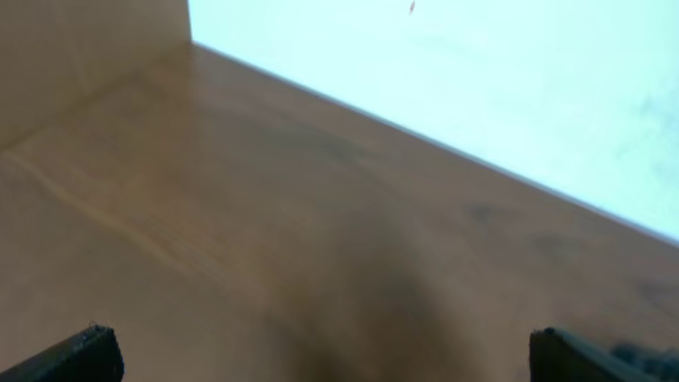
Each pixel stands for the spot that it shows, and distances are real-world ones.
* **distance from the spot at 297,307 to the spot at 349,38:** 37 cm
* **depth of the spot at 472,265:** 49 cm
* **the spot at 297,188 or the spot at 297,307 farther away:** The spot at 297,188
